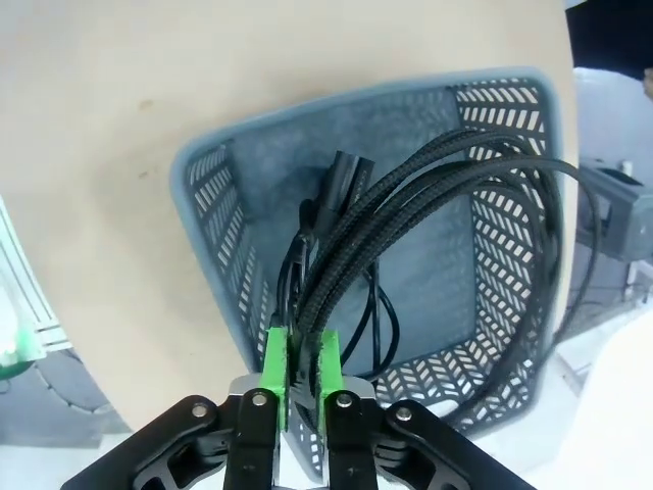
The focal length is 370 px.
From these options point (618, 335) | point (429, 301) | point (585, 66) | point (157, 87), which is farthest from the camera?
point (585, 66)

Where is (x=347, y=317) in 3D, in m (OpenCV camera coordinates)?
(0.021, 0.064, 0.365)

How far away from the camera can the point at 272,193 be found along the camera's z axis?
0.30 m

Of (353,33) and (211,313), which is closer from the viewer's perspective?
(353,33)

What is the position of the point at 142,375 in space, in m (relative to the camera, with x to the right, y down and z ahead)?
(-0.209, 0.137, 0.369)

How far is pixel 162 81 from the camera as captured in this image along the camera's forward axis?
25.6 cm

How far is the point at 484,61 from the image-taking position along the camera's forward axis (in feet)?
0.92

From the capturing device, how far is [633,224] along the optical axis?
0.98 m

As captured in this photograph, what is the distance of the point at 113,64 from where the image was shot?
0.24 meters

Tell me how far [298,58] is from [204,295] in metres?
0.23

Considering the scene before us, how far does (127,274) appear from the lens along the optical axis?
0.32 meters

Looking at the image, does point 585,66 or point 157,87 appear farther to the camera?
point 585,66

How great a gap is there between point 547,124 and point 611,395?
2.215 feet

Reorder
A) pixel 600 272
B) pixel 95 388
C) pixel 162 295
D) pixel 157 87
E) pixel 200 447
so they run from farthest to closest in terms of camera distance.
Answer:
pixel 600 272
pixel 95 388
pixel 162 295
pixel 157 87
pixel 200 447

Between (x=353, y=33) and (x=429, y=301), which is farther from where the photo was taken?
(x=429, y=301)

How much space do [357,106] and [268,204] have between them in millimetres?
109

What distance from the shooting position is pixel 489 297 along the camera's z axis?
1.131 ft

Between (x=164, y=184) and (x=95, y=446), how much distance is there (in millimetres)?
2018

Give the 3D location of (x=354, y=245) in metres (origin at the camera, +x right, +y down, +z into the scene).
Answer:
(0.009, -0.003, 0.117)

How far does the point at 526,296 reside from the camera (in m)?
0.27

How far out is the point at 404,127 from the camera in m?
0.29

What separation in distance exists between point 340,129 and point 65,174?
0.814 ft

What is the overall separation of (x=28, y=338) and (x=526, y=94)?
2.421 feet
